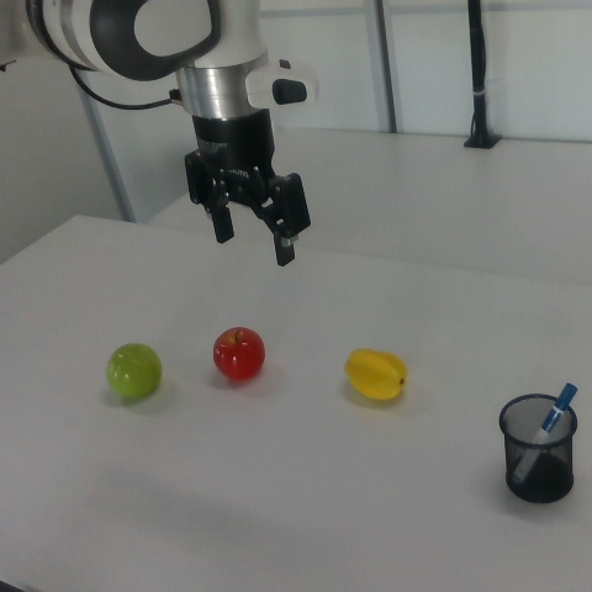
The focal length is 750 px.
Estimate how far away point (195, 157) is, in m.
0.796
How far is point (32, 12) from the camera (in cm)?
62.4
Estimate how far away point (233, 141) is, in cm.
71.6
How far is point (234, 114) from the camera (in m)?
0.696
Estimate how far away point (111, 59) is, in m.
0.590
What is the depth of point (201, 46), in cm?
62.7
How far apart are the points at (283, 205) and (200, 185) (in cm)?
12.6
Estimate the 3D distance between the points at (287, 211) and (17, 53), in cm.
27.2
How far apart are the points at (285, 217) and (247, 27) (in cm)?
18.2
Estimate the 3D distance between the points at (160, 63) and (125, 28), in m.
0.039
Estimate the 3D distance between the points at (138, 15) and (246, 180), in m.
0.214
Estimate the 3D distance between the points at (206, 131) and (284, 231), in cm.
12.6
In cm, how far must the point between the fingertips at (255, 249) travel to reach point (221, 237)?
4.5
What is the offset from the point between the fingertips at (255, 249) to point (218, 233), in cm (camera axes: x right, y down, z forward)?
-4.3, -1.8, 0.7
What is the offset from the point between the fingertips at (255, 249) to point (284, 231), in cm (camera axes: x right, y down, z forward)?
3.9, -1.5, -5.8
